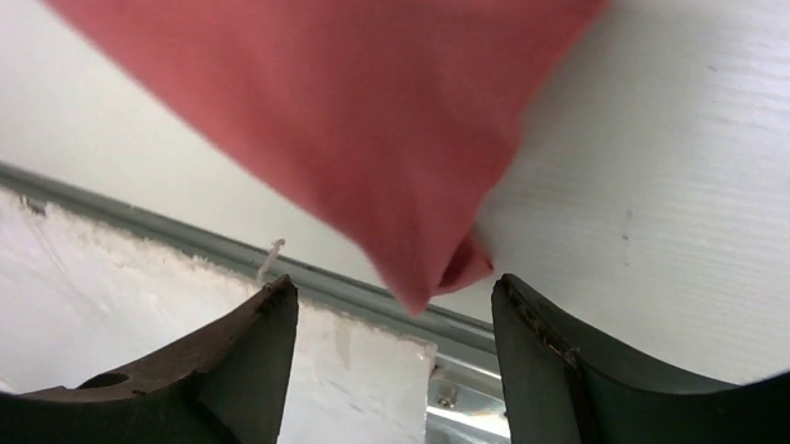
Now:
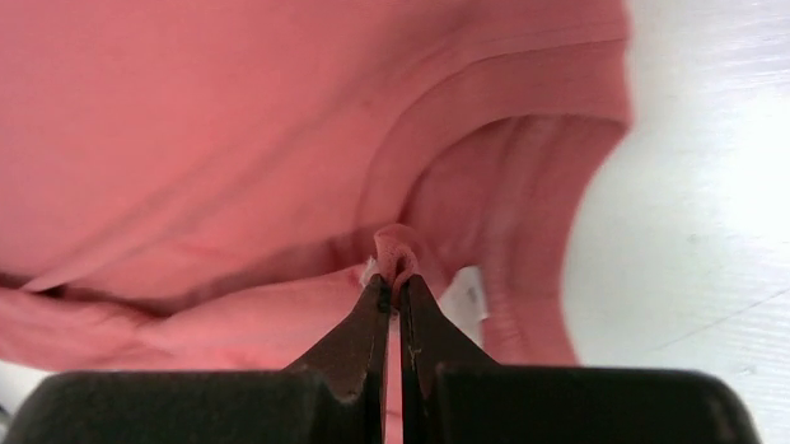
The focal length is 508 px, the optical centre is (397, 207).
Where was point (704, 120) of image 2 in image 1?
out of view
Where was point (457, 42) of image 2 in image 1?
out of view
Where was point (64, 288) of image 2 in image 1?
out of view
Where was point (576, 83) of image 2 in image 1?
out of view
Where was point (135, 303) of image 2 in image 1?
out of view
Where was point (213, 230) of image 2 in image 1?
out of view
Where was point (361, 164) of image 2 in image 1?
out of view
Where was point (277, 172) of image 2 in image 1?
out of view
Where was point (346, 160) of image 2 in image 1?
out of view
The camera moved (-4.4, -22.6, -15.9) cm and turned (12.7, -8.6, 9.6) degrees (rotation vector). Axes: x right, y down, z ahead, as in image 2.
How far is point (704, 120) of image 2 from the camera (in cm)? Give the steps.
In image 1: out of view, so can't triangulate
Depth ≈ 13.8 cm
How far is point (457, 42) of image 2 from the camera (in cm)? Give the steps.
In image 1: out of view, so can't triangulate
Depth ≈ 16.0 cm
